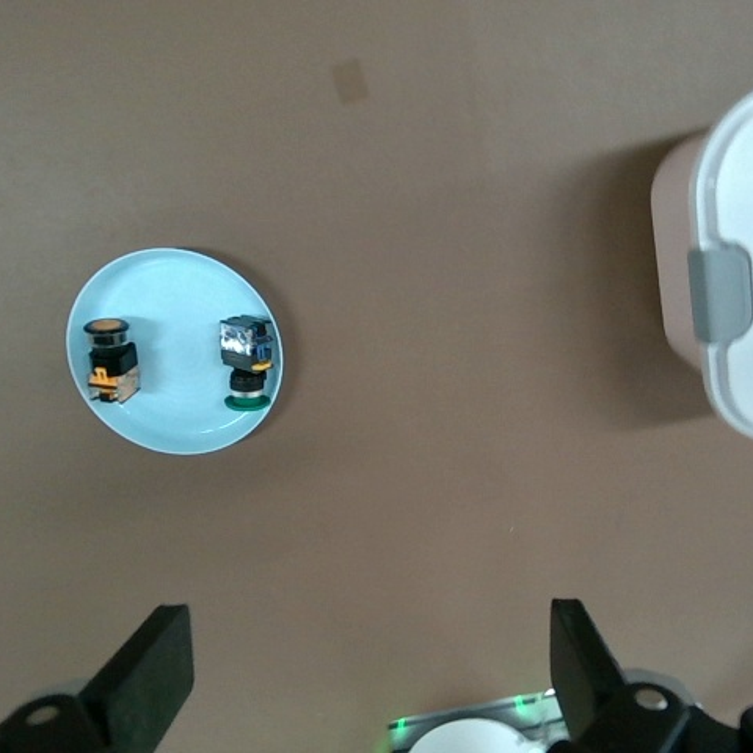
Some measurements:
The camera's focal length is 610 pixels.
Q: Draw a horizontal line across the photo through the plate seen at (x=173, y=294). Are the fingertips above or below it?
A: Below
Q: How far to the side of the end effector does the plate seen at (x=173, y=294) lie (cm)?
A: Left 19.8 centimetres
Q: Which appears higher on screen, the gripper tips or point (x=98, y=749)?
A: The gripper tips
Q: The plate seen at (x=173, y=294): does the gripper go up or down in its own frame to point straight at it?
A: Up
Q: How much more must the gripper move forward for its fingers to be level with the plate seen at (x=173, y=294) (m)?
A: About 0.372 metres
